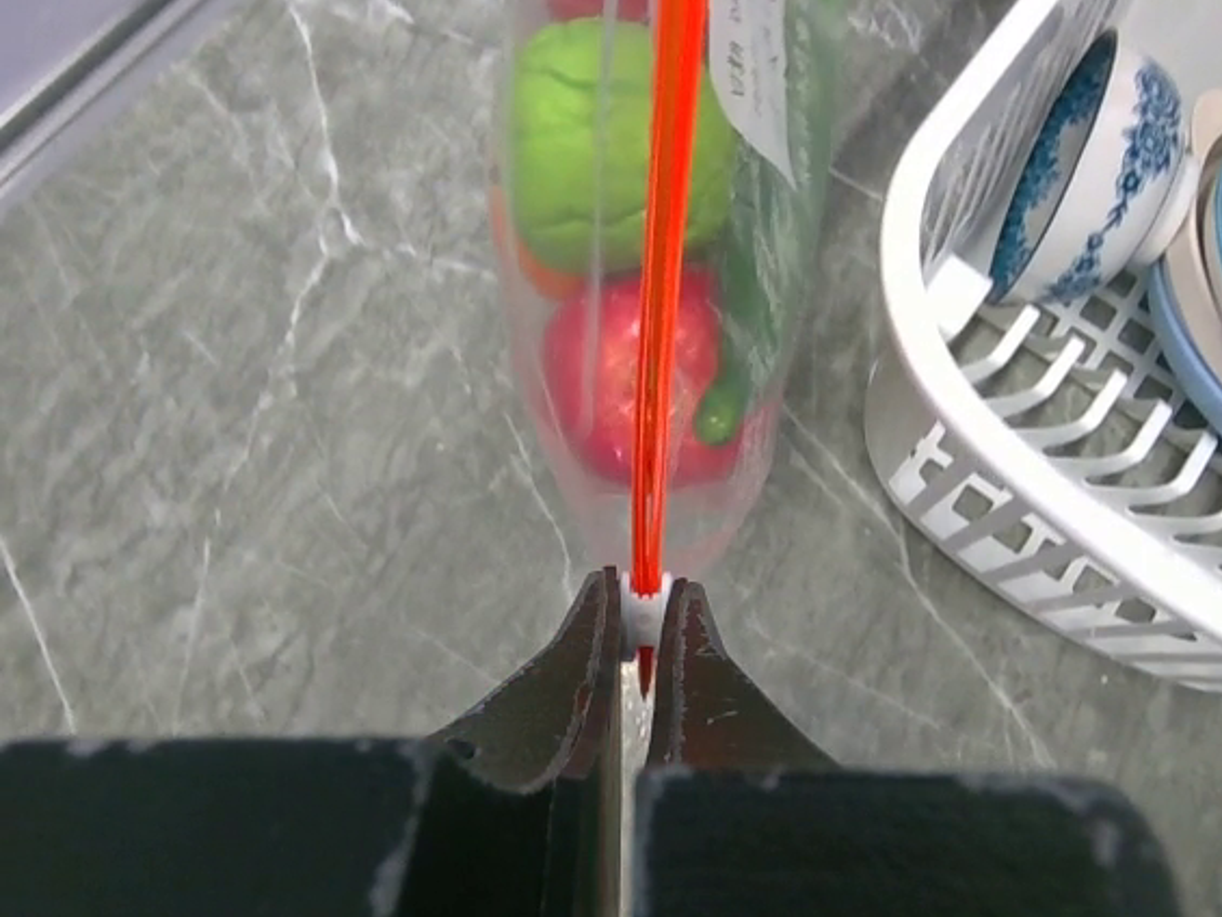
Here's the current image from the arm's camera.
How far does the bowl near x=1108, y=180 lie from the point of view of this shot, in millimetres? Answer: It's about 323 millimetres away.
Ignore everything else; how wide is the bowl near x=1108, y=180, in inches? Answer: I'd put it at 3 inches.
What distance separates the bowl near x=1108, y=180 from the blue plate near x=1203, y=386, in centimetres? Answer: Looks like 9 centimetres.
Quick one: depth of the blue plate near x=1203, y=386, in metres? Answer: It's about 0.35 metres away.
